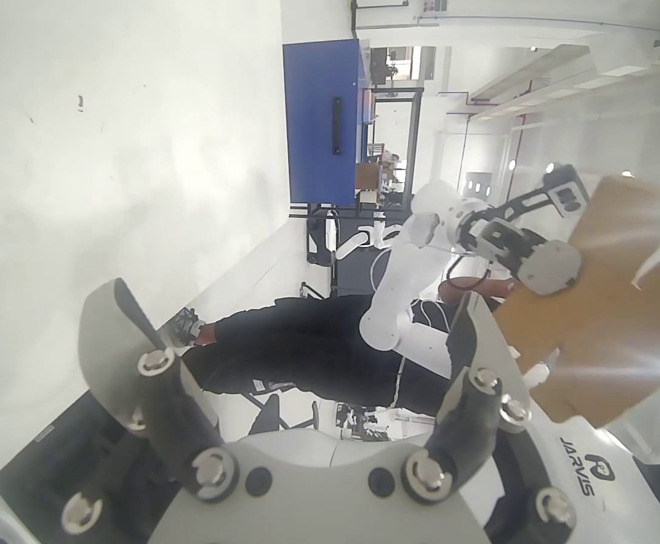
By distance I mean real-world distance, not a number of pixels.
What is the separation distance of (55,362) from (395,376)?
2.685 feet

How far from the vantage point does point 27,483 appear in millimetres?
476

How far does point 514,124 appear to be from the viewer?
6418 mm

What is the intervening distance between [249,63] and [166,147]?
0.275 meters

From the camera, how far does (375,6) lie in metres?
4.990

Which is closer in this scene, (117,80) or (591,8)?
(117,80)

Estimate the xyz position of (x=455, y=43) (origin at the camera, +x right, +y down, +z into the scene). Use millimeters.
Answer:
(2229, -4060, 5066)

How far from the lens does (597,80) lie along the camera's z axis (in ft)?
13.844

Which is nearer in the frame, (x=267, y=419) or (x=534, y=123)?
(x=267, y=419)

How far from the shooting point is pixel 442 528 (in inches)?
1.98

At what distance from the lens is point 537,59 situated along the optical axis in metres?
5.125

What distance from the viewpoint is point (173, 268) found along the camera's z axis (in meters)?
0.315

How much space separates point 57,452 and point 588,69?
7.110m

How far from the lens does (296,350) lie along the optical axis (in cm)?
95.1

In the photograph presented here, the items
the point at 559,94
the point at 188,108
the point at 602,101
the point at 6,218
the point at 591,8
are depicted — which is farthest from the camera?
the point at 559,94

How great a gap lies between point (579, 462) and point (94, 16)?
2.126 ft

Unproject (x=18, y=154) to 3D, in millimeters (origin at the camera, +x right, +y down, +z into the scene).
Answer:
(-193, -74, 163)

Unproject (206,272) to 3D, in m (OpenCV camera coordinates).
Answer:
(-0.165, 0.001, 0.382)

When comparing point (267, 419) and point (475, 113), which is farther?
point (475, 113)

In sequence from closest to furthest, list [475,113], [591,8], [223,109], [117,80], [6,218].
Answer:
[6,218] → [117,80] → [223,109] → [591,8] → [475,113]

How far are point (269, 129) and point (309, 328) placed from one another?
62.9 centimetres

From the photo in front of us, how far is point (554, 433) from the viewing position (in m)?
0.358

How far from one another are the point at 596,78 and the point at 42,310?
21.202 ft
